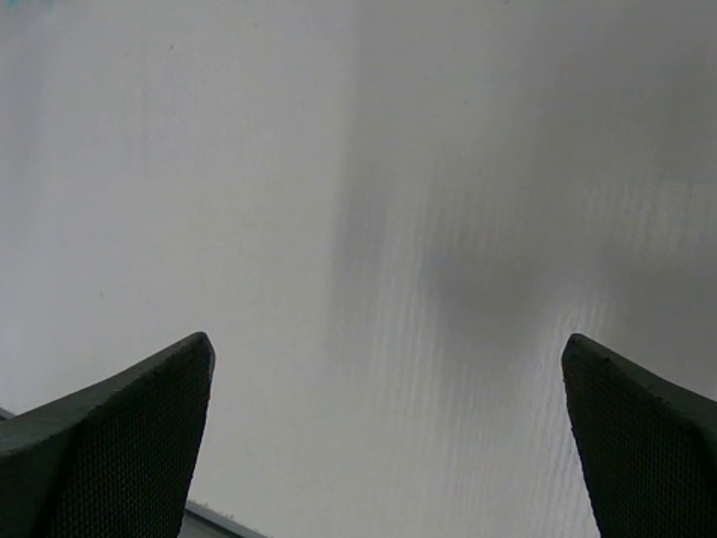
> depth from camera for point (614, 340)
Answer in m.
0.193m
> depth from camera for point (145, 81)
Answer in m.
0.313m
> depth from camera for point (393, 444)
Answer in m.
0.243m
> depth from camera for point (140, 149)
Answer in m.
0.318m
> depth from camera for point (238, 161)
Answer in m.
0.281m
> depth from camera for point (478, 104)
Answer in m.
0.215m
